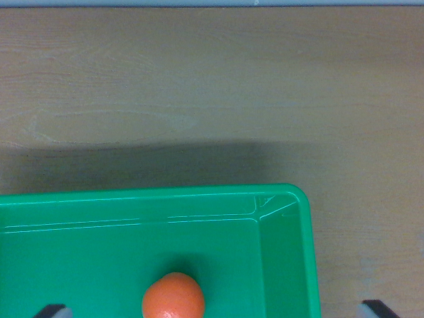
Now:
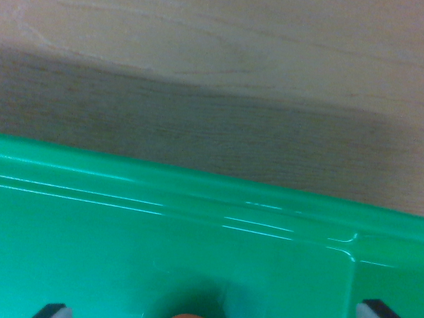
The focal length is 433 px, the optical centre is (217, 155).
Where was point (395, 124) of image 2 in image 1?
[263, 142]
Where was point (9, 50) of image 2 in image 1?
[31, 150]
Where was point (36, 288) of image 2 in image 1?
[78, 285]
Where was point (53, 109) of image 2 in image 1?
[65, 178]
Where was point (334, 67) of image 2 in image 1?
[222, 118]
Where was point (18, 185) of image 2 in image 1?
[54, 227]
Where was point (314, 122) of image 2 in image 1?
[219, 151]
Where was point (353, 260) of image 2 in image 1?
[256, 221]
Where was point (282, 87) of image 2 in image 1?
[196, 135]
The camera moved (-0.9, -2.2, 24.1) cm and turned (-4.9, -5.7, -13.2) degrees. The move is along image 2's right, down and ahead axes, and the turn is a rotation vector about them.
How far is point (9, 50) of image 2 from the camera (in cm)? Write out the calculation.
In image 1: (31, 150)
Lens distortion: small
With the camera's turn undone = (31, 150) rotated by (4.9, 5.7, 13.2) degrees = (88, 78)
Parallax in x = 88 - 9 = 79 px
Pixels from centre = 88 - 217 = -129 px
Depth = (focal length * move right - pixels from centre * move ahead) / parallax = (433 * (-0.9) - (-129) * 24.1) / 79 = (-389.7 - (-3108.9)) / 79 = 2719.2 / 79 = 34.4 cm
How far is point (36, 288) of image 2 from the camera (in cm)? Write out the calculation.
In image 1: (78, 285)
Lens distortion: small
With the camera's turn undone = (78, 285) rotated by (4.9, 5.7, 13.2) degrees = (106, 214)
Parallax in y = 214 - 288 = -74 px
Pixels from centre = 214 - 155 = 59 px
Depth = (focal length * move down - pixels from centre * move ahead) / parallax = (433 * (-2.2) - 59 * 24.1) / (-74) = (-952.6 - 1421.9) / (-74) = -2374.5 / (-74) = 32.1 cm
